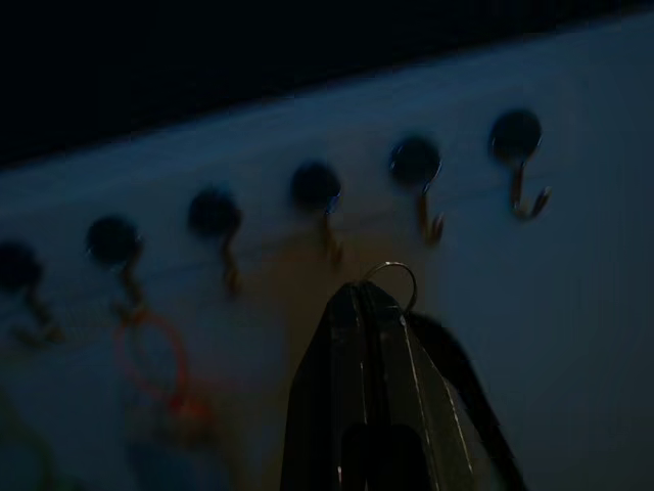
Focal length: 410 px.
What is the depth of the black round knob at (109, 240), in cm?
15.8
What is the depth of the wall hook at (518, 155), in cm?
15.8
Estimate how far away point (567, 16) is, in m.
0.159
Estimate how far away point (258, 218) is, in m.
0.159
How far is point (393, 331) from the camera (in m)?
0.085
